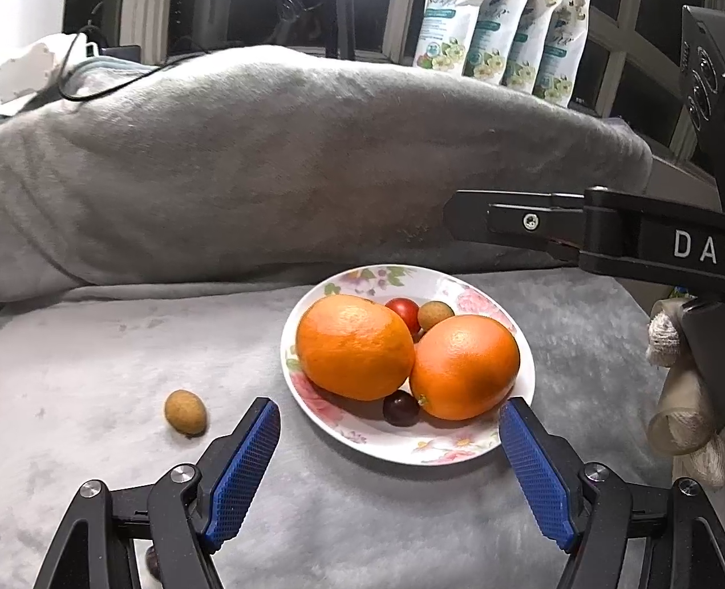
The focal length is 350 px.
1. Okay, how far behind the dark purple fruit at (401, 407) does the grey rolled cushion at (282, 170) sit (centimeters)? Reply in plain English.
It's 3.9 centimetres deeper.
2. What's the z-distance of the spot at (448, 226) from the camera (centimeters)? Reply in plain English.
I'd say 12.7 centimetres.
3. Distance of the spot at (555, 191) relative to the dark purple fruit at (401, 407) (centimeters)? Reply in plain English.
Looks like 28.4 centimetres.
